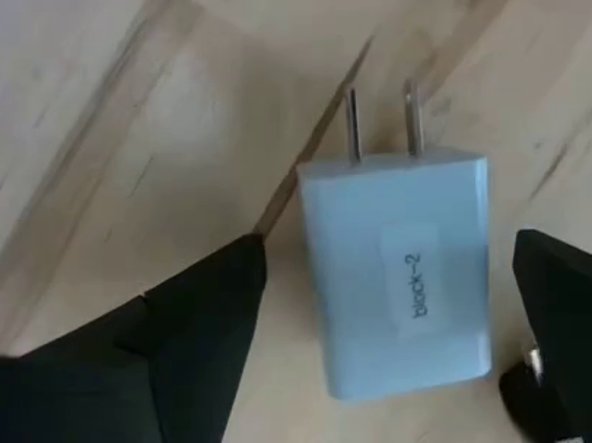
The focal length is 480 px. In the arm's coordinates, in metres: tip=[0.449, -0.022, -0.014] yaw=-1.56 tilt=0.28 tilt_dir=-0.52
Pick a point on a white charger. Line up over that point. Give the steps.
White charger: pixel (395, 207)
Spot straight below the gripper: (402, 257)
Gap right in the image ≈ -0.010 m
Gap up in the image ≈ 0.018 m
Image right, in the arm's axes = (cos(yaw), sin(yaw)) = (cos(-1.56), sin(-1.56)) = (0.011, -1.000)
Image up, in the arm's axes = (-sin(yaw), cos(yaw)) = (1.000, 0.011)
Move = gap right · image right + gap up · image up = -0.010 · (0.011, -1.000) + 0.018 · (1.000, 0.011) = (0.018, 0.010) m
New position = tip + move = (0.449, -0.022) + (0.018, 0.010) = (0.467, -0.012) m
Length of the move = √(0.018² + 0.010²) = 0.021 m
Lined up before the move (within 0.02 m)? 0.021 ≥ 0.02, so no
